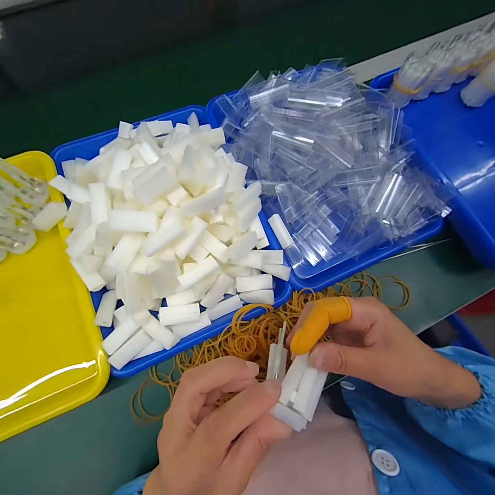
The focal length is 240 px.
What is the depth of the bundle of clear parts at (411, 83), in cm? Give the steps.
Endpoints: (429, 56), (395, 105)
Actual span ≈ 8.8 cm
Apparent span = √((429 - 395)² + (105 - 56)²) = 60 px
Distance from the camera = focal length × actual span / apparent span = 240 × 8.8 / 60 = 35.2 cm
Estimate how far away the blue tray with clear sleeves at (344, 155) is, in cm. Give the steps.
Endpoints: (256, 72), (352, 259)
Actual span ≈ 30.3 cm
Apparent span = √((352 - 256)² + (259 - 72)²) = 210 px
Distance from the camera = focal length × actual span / apparent span = 240 × 30.3 / 210 = 34.6 cm
